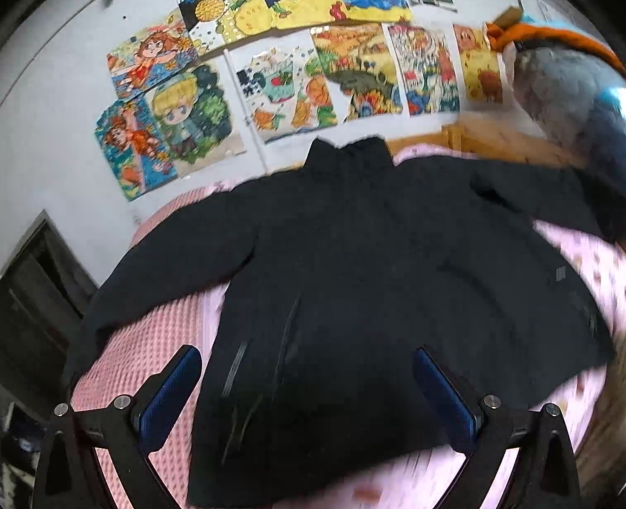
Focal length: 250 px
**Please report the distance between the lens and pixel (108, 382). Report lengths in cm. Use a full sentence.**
The estimated depth of pixel (108, 382) from the camera is 24.4 cm.

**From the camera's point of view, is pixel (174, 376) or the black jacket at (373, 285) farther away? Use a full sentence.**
Of the black jacket at (373, 285) and pixel (174, 376), the one sitting further away is the black jacket at (373, 285).

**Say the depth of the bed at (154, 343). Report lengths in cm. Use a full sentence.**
The bed at (154, 343) sits 28.9 cm from the camera.

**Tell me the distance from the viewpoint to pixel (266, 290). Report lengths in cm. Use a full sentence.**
Pixel (266, 290) sits 33.3 cm from the camera.

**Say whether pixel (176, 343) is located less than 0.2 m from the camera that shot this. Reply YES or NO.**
NO

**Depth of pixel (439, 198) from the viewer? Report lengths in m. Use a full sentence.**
The depth of pixel (439, 198) is 0.433 m.

